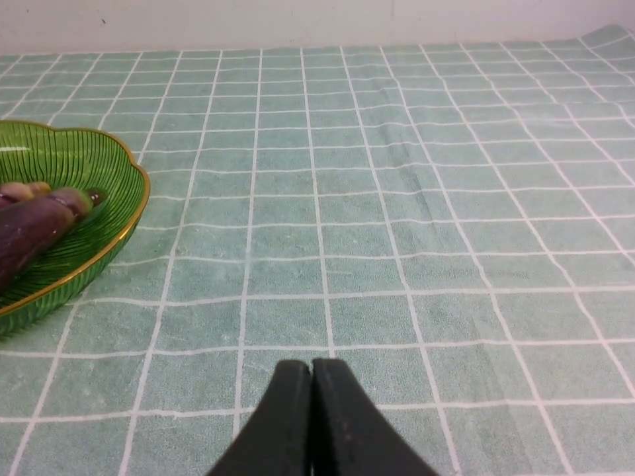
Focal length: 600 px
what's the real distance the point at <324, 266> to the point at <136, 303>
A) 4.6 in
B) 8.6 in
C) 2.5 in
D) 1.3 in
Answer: A) 4.6 in
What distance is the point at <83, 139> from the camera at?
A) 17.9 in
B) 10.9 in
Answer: A) 17.9 in
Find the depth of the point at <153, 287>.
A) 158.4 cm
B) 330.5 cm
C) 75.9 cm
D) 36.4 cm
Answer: D) 36.4 cm
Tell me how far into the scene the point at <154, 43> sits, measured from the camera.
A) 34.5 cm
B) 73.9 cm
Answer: B) 73.9 cm
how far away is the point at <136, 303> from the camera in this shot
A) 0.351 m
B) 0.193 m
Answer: A) 0.351 m
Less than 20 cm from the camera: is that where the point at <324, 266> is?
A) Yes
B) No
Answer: B) No
